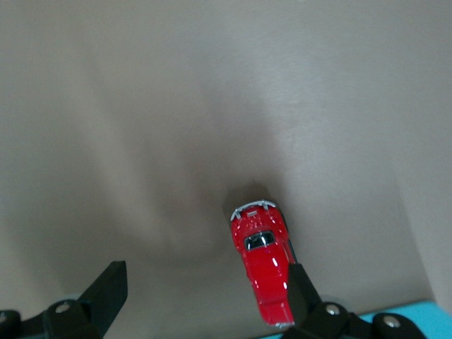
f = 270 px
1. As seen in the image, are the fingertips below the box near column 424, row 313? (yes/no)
No.
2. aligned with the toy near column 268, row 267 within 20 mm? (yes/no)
No
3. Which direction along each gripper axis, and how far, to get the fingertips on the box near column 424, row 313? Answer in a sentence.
It's 171 mm to the right, 63 mm down and 49 mm forward in the gripper's frame.
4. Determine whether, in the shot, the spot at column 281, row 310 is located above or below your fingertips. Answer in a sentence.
The spot at column 281, row 310 appears below the fingertips in the shot.
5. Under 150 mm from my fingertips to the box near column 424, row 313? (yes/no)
No
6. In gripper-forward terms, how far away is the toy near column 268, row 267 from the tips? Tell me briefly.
36 mm from the fingertips.
